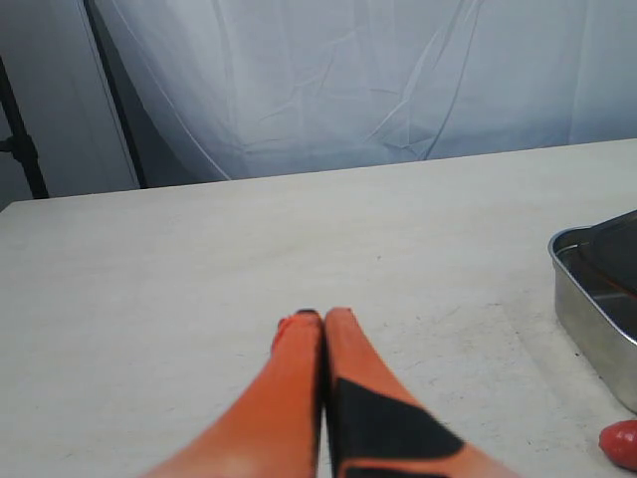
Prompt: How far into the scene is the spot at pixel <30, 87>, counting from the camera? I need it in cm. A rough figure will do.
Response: Roughly 98 cm

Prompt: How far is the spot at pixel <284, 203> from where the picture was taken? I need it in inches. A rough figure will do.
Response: Roughly 24 in

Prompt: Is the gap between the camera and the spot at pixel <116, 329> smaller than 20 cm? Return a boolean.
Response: False

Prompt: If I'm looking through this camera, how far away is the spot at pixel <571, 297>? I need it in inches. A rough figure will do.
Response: Roughly 14 in

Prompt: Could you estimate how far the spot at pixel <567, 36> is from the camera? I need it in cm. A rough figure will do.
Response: Roughly 68 cm

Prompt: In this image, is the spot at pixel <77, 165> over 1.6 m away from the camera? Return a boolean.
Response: False

